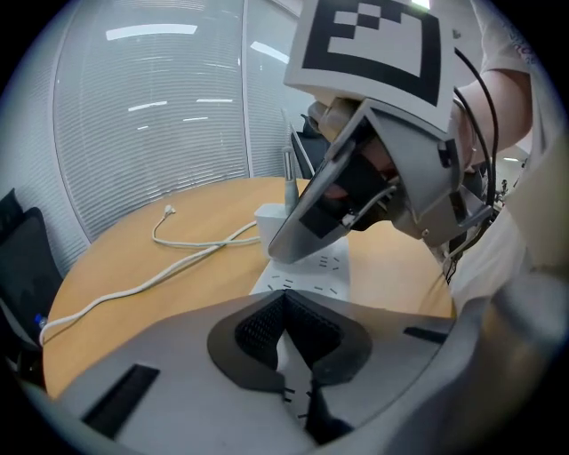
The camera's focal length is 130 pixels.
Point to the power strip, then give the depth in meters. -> column 311, row 267, 0.143 metres
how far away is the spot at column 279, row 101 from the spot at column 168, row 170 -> 0.913 metres.
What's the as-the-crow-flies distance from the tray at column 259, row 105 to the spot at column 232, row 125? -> Not in the image.
